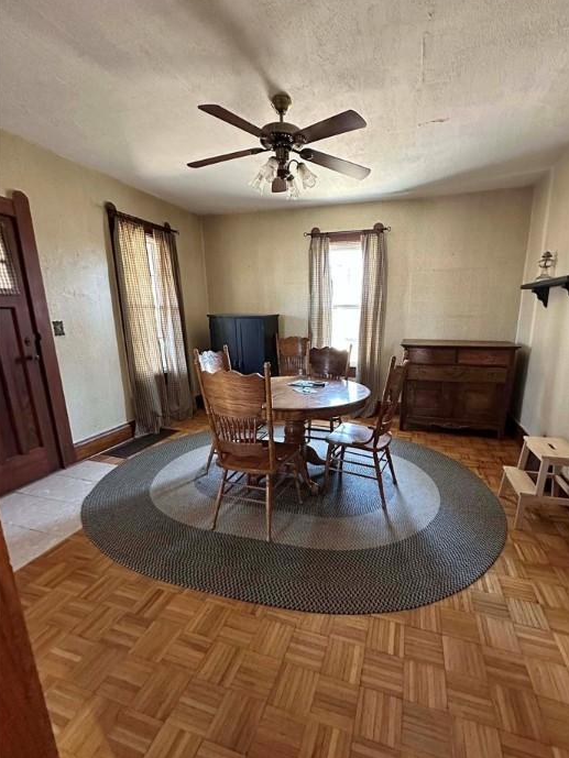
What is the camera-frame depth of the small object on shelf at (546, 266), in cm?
291.4
